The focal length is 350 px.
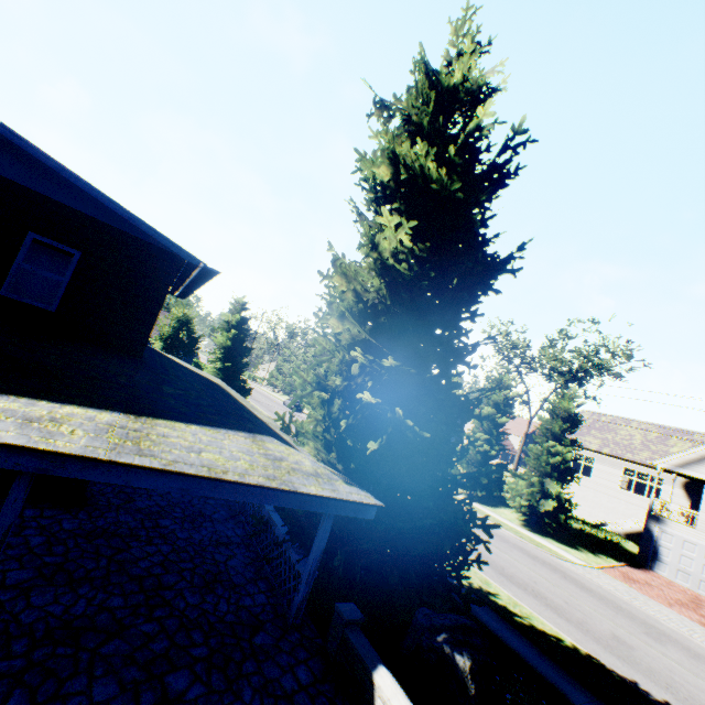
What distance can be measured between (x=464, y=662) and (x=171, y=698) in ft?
17.5

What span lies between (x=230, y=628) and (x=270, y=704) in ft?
5.39

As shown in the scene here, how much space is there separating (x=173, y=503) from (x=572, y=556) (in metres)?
22.8

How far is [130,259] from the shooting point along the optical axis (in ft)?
30.3

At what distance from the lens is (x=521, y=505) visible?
82.6 feet

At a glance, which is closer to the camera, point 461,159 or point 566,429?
point 461,159

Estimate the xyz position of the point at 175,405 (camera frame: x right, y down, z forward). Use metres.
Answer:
(-3.82, 1.16, 7.62)

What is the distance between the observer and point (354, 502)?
7.14m

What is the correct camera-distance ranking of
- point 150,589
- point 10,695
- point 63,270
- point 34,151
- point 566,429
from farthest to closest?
point 566,429 → point 63,270 → point 34,151 → point 150,589 → point 10,695

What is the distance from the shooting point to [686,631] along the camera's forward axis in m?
15.2

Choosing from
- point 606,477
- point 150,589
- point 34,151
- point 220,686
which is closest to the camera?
point 220,686

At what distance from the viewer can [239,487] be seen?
5.99 metres

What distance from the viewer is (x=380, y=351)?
904 cm

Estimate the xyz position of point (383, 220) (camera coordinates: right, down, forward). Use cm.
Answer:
(71, -297, 795)

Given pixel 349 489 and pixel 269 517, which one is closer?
pixel 349 489

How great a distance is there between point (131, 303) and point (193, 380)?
3414mm

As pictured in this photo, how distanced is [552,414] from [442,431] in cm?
2228

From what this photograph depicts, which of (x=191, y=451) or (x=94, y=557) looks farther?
(x=94, y=557)

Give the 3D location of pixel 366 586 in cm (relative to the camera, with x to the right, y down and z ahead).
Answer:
(37, 635, 956)

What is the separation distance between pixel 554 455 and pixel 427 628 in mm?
21985

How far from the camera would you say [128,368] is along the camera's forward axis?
847 centimetres

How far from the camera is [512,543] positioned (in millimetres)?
19984

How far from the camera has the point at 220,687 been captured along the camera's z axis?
5465mm
